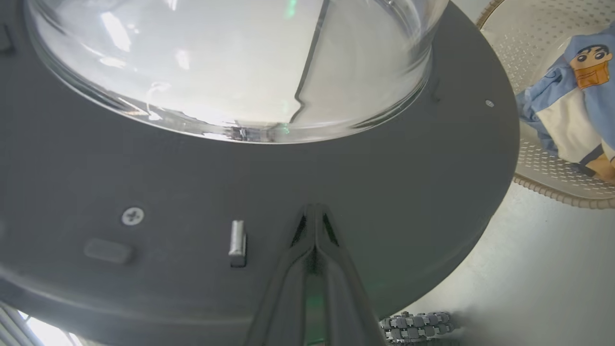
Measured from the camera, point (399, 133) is 148 millimetres away.
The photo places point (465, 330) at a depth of 499 millimetres.
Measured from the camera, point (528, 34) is 323 millimetres away.
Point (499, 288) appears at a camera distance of 443 millimetres.
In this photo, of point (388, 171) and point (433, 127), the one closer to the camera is point (388, 171).
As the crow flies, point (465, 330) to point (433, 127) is 565 millimetres.
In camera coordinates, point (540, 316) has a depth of 370 millimetres.
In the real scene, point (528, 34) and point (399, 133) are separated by 357 millimetres, point to point.
